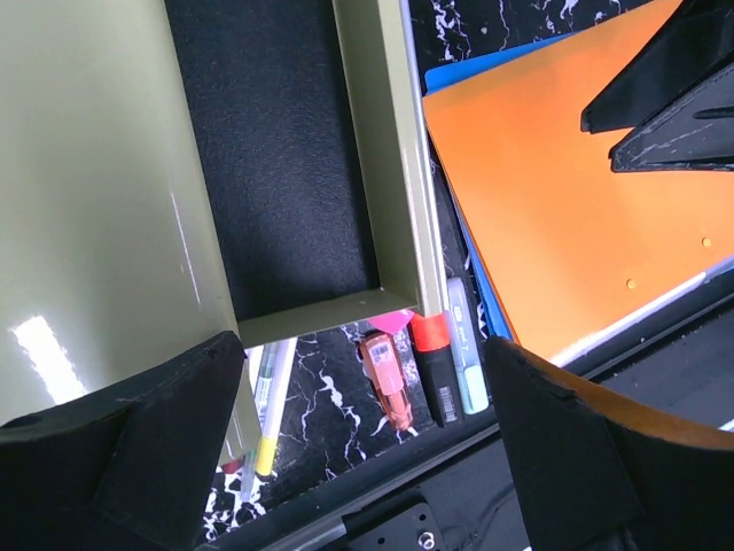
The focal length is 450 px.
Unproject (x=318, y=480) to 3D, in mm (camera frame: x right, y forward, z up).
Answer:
(-41, 365, -165)

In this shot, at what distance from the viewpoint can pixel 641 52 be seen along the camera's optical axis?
240 mm

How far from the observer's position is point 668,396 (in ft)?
1.467

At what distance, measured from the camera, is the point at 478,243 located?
0.356 m

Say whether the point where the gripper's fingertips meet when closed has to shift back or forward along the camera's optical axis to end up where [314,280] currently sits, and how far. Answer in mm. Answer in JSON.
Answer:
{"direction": "forward", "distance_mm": 122}

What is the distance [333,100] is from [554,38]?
8.66 inches

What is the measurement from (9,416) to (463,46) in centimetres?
35.7

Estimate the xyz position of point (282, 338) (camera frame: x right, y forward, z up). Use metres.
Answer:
(-0.042, 0.220, -0.029)

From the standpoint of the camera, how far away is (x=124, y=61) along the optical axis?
0.133 meters

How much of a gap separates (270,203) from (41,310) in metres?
0.146

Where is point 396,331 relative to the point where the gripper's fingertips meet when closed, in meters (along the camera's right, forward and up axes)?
(0.023, 0.196, -0.020)

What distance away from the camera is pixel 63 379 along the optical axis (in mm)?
136

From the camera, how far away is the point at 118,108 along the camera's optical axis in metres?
0.134

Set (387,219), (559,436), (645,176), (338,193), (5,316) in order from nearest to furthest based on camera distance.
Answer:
(559,436) < (5,316) < (387,219) < (338,193) < (645,176)

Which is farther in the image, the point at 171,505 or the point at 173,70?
the point at 173,70

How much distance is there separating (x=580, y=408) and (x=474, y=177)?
293mm

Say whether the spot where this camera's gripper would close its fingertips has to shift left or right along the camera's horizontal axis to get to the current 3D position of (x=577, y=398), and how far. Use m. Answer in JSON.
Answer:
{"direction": "right", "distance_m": 0.043}

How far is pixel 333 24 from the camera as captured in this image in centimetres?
26.0

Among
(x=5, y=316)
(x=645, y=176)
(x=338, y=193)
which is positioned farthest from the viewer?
(x=645, y=176)

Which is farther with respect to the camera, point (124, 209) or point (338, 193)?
point (338, 193)

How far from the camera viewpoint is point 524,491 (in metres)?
0.108

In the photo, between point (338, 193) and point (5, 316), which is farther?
point (338, 193)

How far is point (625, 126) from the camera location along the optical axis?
257 mm

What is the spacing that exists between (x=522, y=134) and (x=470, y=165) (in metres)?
0.052

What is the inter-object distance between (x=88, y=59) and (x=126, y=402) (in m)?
0.105

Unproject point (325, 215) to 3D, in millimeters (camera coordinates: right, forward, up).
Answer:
(-26, 269, 39)

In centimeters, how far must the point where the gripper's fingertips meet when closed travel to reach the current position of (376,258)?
12.7
